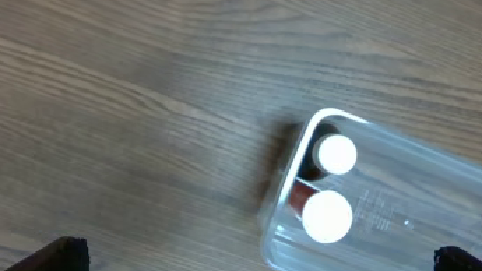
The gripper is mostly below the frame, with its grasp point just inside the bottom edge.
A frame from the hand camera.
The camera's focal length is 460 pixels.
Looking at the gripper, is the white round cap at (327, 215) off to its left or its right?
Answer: Right, I think.
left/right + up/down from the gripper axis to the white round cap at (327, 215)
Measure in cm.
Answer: Go 4.5 cm right and 12.7 cm down.
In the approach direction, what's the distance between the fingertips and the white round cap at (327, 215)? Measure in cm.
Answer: That'd be 16.7 cm.
